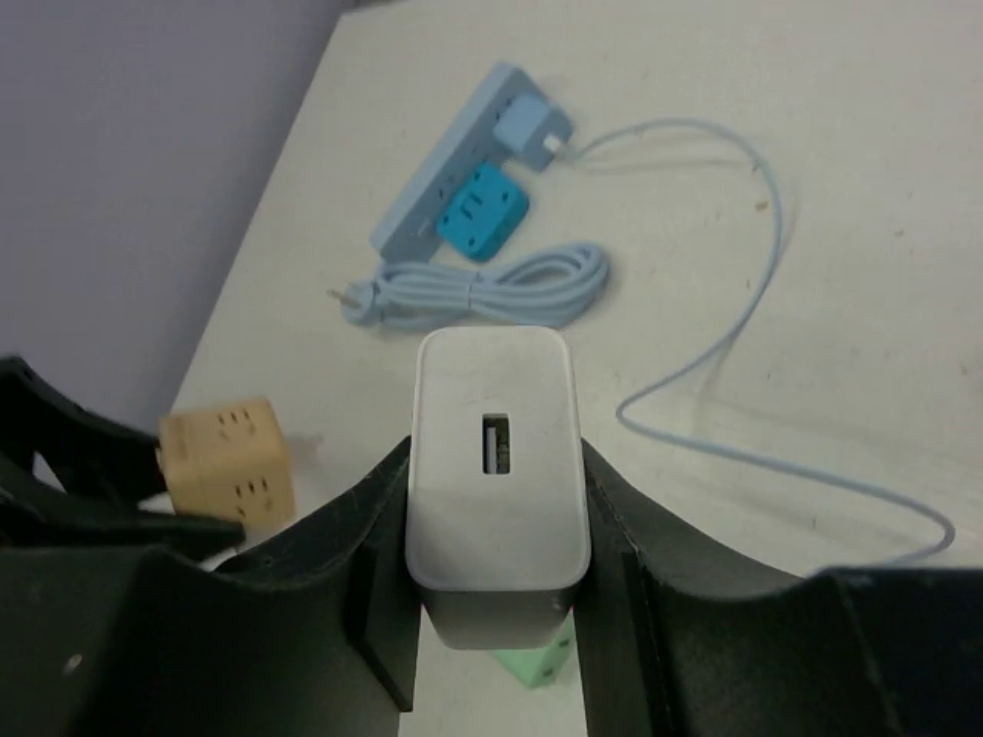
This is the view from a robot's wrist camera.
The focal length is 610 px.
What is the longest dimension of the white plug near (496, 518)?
0.069 m
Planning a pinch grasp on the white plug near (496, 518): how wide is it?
0.032 m
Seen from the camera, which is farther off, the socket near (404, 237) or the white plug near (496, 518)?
the socket
